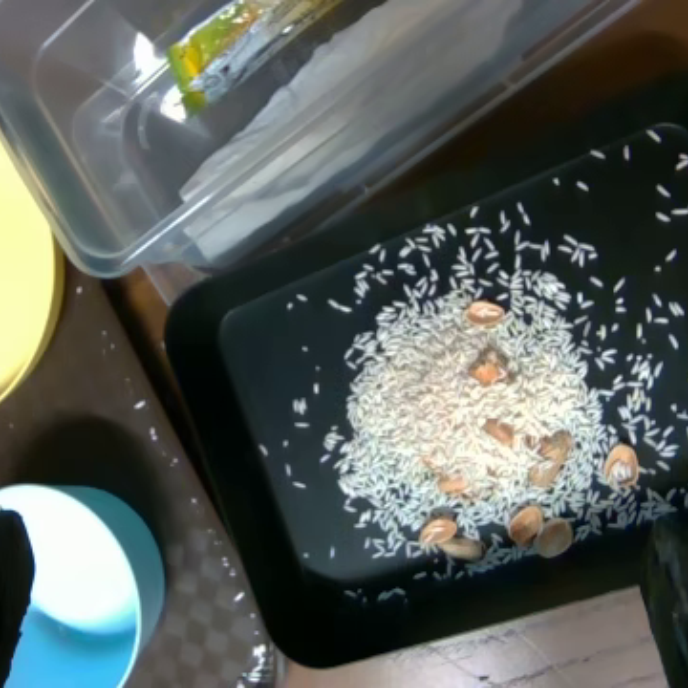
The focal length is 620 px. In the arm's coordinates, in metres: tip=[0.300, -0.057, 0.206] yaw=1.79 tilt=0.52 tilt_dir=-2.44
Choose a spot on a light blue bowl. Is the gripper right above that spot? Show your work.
Light blue bowl: at (98, 576)
Where the gripper would land: (443, 427)
Gap right in the picture ≈ -0.191 m
Gap up in the picture ≈ -0.091 m
Picture right, in the arm's axes = (cos(yaw), sin(yaw)) = (cos(1.79), sin(1.79)) = (-0.217, 0.976)
Picture up, in the arm's axes = (-sin(yaw), cos(yaw)) = (-0.976, -0.217)
Move = gap right · picture right + gap up · picture up = -0.191 · (-0.217, 0.976) + (-0.091) · (-0.976, -0.217) = (0.130, -0.167) m
Goal = tip + move = (0.300, -0.057) + (0.130, -0.167) = (0.430, -0.224) m
Distance to move = √(0.130² + (-0.167)²) = 0.212 m
Lined up (within 0.02 m)? 0.212 ≥ 0.02, so no
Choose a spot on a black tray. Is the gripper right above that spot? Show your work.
Black tray: at (234, 335)
Where the gripper would land: (443, 427)
Gap right in the picture ≈ -0.110 m
Gap up in the picture ≈ 0.044 m
Picture right, in the arm's axes = (cos(yaw), sin(yaw)) = (cos(1.79), sin(1.79)) = (-0.217, 0.976)
Picture up, in the arm's axes = (-sin(yaw), cos(yaw)) = (-0.976, -0.217)
Move = gap right · picture right + gap up · picture up = -0.110 · (-0.217, 0.976) + 0.044 · (-0.976, -0.217) = (-0.019, -0.117) m
Goal = tip + move = (0.300, -0.057) + (-0.019, -0.117) = (0.281, -0.174) m
Distance to move = √((-0.019)² + (-0.117)²) = 0.119 m
Lined up (within 0.02 m)? 0.119 ≥ 0.02, so no
